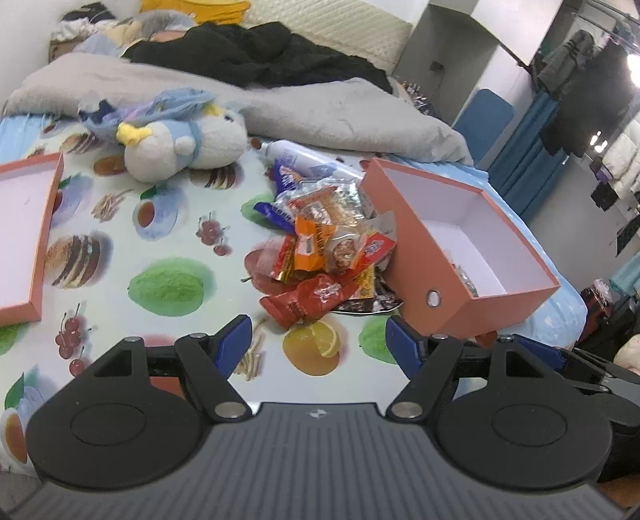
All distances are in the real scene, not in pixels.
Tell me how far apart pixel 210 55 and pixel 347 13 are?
1.439 metres

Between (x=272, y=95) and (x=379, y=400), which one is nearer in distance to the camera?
(x=379, y=400)

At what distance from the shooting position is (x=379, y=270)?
431mm

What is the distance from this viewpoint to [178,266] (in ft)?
1.122

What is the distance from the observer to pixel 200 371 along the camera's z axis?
7.3 centimetres

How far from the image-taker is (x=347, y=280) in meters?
0.406

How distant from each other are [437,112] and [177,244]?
2.225 metres

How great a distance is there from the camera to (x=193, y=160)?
0.443 m

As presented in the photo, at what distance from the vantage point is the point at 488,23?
126.0 cm

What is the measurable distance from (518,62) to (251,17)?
1895 millimetres

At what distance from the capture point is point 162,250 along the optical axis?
1.143ft

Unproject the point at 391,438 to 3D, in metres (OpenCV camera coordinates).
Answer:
(0.015, 0.038, 0.051)

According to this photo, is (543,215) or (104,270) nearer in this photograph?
(104,270)

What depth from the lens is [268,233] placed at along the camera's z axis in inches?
17.48

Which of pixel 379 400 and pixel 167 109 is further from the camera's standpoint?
pixel 167 109

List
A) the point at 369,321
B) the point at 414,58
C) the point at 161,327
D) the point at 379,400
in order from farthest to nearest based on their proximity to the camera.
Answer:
the point at 414,58, the point at 369,321, the point at 379,400, the point at 161,327

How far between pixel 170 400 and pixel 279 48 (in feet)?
3.246

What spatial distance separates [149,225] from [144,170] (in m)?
0.088

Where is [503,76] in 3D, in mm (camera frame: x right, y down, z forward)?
(1352, -1290, 1610)

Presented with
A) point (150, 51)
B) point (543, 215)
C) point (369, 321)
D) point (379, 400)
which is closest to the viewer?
point (379, 400)

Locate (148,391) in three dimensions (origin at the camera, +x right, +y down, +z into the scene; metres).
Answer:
(-0.043, 0.035, 0.060)

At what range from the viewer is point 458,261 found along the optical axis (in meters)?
0.584

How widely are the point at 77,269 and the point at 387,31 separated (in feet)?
7.249
